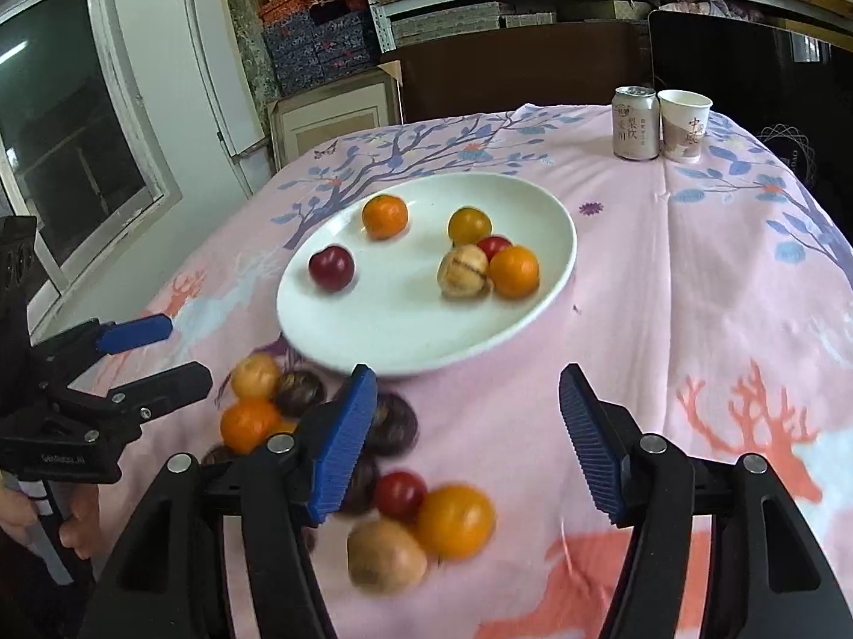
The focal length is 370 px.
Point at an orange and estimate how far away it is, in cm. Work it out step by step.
Location: (515, 272)
Endpoints: (503, 249), (526, 295)
Size in pixels = √((526 - 503)² + (295 - 249)²) = 51 px
Physical size ≈ 3.7 cm
Depth = focal length · physical size / size in pixels = 370 · 3.7 / 51 = 26.8 cm
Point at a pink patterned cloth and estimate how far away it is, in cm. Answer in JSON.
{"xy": [716, 308], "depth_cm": 22.6}
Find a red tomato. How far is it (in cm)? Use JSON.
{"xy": [401, 490], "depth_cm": 16.2}
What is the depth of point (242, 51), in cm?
116.4
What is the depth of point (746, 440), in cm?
15.4
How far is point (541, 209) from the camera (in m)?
0.323
